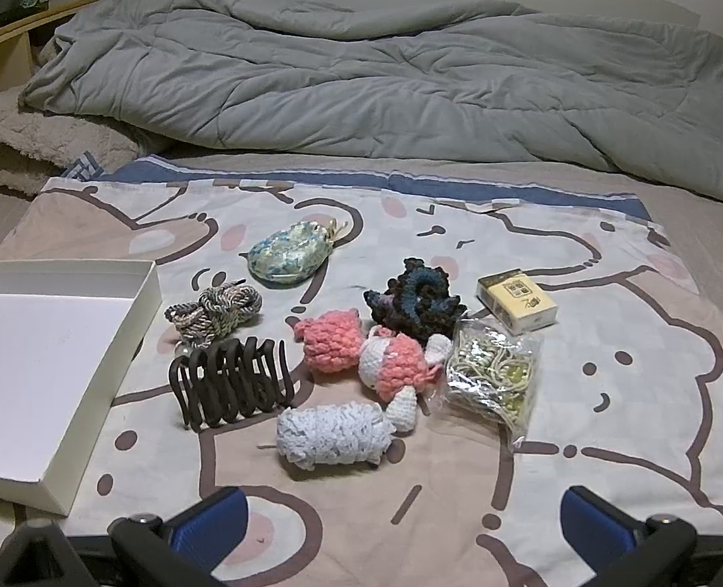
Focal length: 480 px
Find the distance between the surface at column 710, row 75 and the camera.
The distance from the camera to the surface at column 710, row 75 is 86.5 cm.
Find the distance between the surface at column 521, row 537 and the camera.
The camera depth at the surface at column 521, row 537 is 28.2 cm.
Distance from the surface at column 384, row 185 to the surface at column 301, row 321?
The distance separating the surface at column 301, row 321 and the surface at column 384, row 185 is roughly 32.0 cm.
